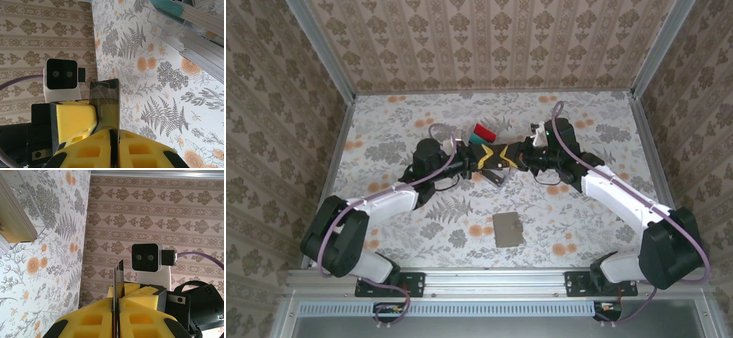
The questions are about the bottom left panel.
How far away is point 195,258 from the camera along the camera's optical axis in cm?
67.5

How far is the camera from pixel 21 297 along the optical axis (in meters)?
0.288

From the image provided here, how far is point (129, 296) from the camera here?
121mm

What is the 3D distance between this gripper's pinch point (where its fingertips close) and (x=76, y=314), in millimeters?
34

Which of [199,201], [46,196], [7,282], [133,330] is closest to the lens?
[133,330]

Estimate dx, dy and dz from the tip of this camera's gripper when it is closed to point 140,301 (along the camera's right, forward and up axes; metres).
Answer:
(0.022, 0.025, -0.007)

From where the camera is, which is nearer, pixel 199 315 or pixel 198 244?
pixel 199 315

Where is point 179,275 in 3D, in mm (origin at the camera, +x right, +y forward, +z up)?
(334, 685, -106)

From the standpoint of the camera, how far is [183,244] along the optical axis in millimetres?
678

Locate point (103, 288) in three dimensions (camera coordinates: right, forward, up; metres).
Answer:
(-0.054, 0.722, -0.183)

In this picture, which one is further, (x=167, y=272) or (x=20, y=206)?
(x=167, y=272)

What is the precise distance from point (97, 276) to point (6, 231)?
59.1 centimetres

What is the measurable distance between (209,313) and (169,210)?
23.27 inches

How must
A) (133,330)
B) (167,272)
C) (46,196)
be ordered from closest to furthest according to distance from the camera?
(133,330) → (167,272) → (46,196)

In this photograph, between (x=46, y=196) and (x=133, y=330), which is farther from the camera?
(x=46, y=196)

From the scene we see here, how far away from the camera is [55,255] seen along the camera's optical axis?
410mm

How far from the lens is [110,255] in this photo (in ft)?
2.357

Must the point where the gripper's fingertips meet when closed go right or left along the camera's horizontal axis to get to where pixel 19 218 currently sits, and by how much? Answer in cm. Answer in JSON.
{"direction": "left", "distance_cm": 10.1}

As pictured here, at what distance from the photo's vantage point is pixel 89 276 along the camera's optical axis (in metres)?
0.731

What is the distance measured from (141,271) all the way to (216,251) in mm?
656

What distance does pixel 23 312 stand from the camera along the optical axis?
29.9 cm

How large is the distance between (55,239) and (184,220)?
0.609 metres

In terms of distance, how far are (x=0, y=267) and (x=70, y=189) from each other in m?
0.337

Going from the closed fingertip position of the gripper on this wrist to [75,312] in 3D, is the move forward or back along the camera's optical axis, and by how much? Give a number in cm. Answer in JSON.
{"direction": "back", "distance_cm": 2.4}

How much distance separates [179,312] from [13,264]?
29.4cm

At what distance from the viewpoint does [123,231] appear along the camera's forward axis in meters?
0.710

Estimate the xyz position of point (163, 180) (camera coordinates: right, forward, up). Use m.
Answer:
(0.258, 0.687, 0.378)
